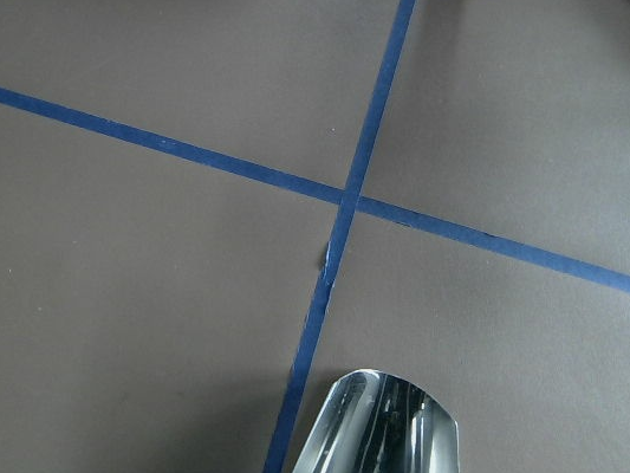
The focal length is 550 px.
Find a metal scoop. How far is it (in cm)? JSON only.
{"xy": [380, 427], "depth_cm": 30.0}
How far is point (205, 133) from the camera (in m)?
0.351
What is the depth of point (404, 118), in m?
0.355
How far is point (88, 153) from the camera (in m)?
0.346
